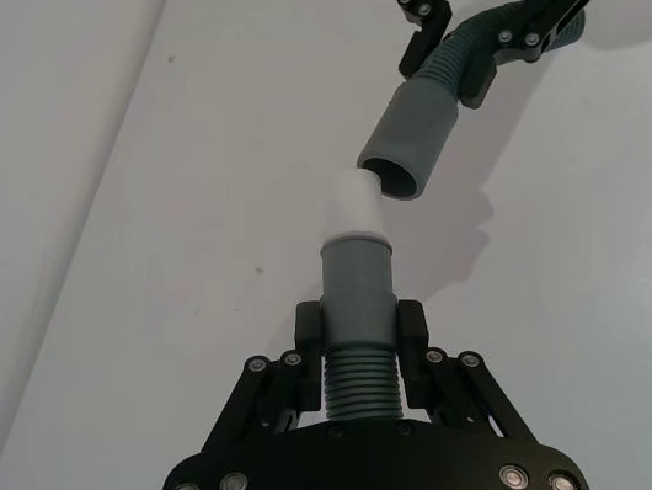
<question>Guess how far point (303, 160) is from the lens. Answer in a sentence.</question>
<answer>The camera is separated from point (303, 160) by 35.8 cm.</answer>
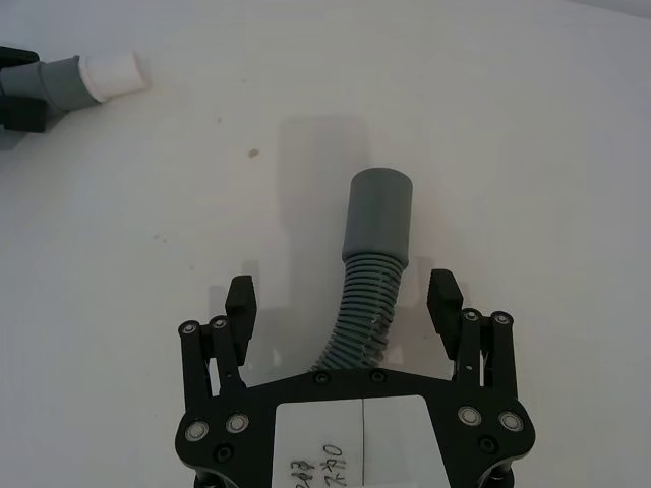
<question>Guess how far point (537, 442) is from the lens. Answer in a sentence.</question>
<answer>The camera is separated from point (537, 442) by 14.3 cm.</answer>
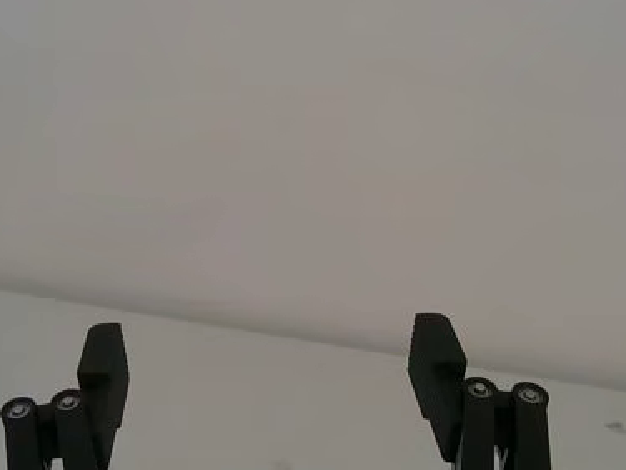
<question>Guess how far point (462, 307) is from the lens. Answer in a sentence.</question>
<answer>The camera is separated from point (462, 307) by 38.0 cm.</answer>
